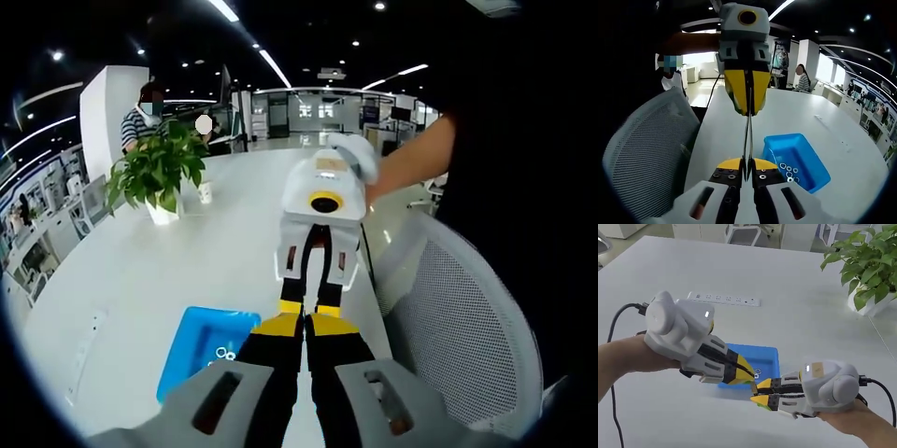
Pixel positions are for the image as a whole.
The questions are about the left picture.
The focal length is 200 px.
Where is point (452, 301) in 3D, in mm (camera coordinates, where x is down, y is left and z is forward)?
(107, -209, 200)

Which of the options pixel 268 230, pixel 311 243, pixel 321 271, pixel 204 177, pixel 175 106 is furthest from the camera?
pixel 175 106

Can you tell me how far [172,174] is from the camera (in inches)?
19.12

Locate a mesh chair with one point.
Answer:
(468, 317)

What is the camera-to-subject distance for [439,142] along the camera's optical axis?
0.234m

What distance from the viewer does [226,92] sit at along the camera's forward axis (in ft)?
4.535

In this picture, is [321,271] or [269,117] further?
[269,117]

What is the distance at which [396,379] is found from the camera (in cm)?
4.3

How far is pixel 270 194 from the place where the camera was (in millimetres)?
738

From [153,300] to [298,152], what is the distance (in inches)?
53.94

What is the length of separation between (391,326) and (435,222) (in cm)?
20.3

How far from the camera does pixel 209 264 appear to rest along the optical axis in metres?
0.410

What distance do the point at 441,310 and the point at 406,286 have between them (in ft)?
0.309

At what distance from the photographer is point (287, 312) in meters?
0.166

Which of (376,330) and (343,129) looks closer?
(376,330)

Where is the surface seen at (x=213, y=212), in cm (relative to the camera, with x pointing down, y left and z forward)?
(-4.2, 30.3, 62.9)

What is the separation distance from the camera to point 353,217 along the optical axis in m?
0.177

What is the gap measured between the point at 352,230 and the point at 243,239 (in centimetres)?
35.7
